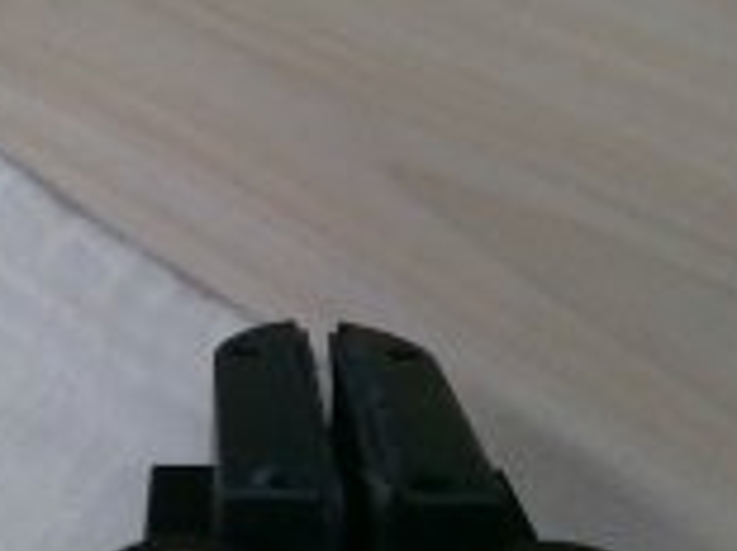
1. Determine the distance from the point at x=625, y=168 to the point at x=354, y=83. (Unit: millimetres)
41
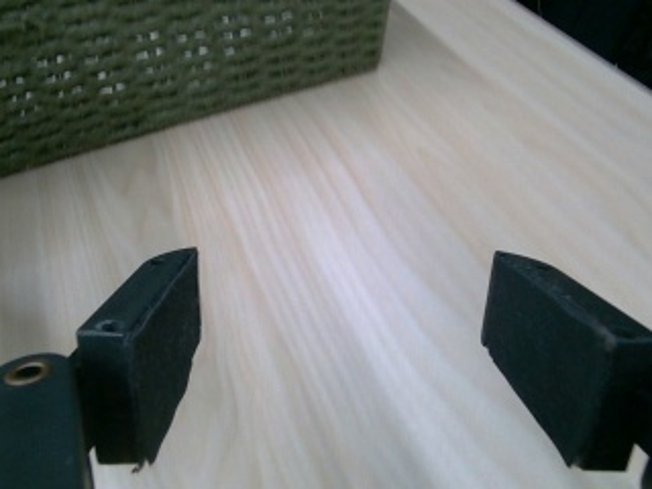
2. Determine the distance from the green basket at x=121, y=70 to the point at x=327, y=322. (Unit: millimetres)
188
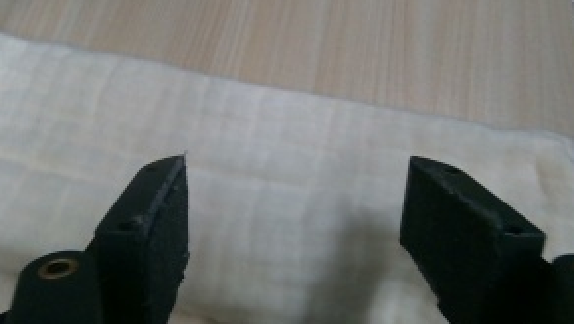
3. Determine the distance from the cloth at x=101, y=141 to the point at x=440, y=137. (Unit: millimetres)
119
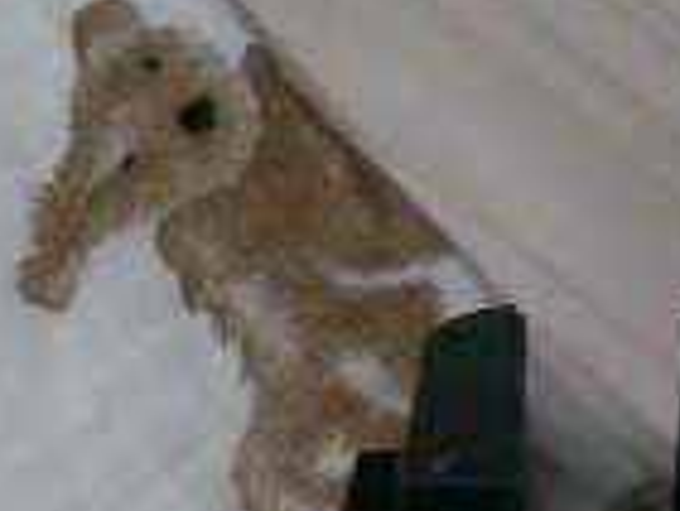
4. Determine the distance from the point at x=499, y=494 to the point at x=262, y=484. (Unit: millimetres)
31
